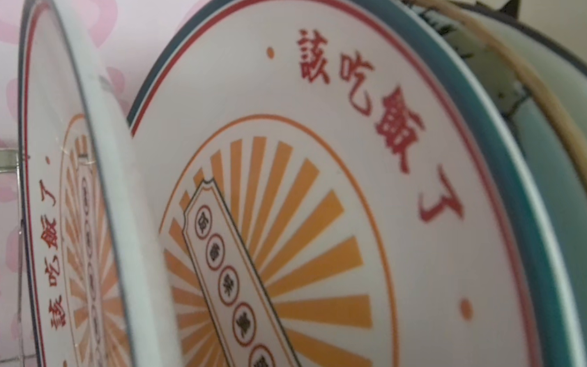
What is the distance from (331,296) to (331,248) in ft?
0.036

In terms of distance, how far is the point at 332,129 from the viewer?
0.123m

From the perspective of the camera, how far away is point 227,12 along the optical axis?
0.150m

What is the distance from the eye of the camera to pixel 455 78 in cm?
9.7

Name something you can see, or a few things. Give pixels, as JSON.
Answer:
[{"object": "orange-sunburst plate", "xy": [84, 122]}]

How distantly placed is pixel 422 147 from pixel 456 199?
12 mm

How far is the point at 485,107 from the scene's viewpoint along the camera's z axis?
9.3cm

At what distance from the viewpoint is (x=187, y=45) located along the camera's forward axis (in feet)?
0.538

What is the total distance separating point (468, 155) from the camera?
9.6 cm

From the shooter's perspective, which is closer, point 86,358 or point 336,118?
point 336,118

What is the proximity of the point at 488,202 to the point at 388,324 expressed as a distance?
0.112ft

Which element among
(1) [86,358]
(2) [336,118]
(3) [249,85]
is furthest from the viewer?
(1) [86,358]

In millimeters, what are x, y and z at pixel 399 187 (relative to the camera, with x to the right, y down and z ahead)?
(21, 0, 109)

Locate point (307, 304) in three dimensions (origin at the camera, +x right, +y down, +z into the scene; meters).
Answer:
(0.002, 0.029, 0.128)

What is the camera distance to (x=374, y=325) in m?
0.114

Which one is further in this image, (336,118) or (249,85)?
(249,85)

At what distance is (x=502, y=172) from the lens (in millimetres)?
91
